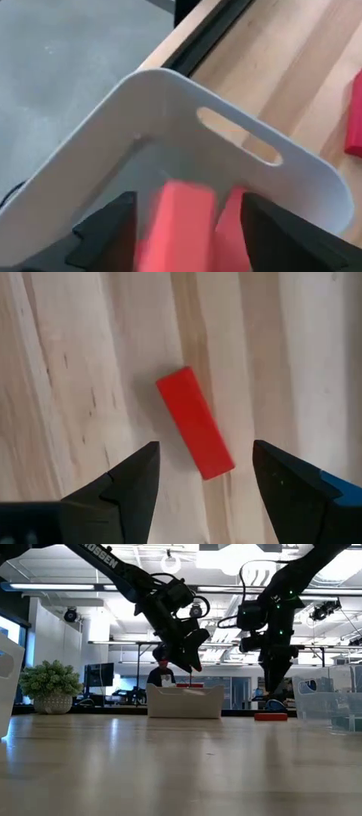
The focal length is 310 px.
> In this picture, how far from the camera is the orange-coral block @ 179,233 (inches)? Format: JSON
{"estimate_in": 7.2}
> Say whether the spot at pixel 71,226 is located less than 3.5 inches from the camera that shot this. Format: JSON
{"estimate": false}
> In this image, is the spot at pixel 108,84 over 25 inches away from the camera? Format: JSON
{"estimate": true}
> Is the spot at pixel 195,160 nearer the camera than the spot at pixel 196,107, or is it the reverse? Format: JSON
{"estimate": "spot at pixel 196,107"}
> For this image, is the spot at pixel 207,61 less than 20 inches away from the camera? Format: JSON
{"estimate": true}
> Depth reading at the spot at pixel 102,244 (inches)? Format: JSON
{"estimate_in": 2.6}
